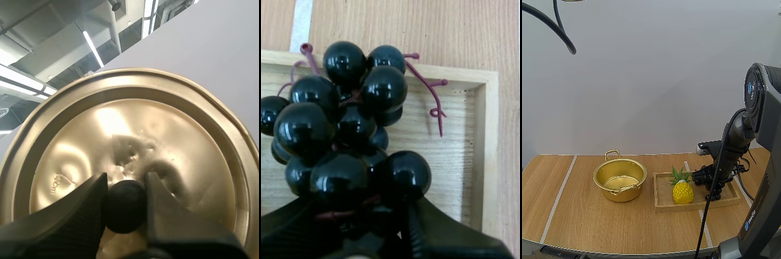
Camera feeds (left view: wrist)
Relative to the camera, pixel (229, 65) sits at a depth of 0.367 m.
From the lens, pixel (204, 30) is about 0.374 m away.
The z-distance from the camera to pixel (254, 34) is 0.370 m.
From the viewpoint of this photo, pixel (234, 95) is 0.346 m away.
The distance between the camera and pixel (185, 64) comes out to 0.370 m.
The estimated distance from pixel (185, 64) to pixel (204, 30) is 0.075 m.
From pixel (229, 65) to pixel (234, 95) it is 0.063 m.
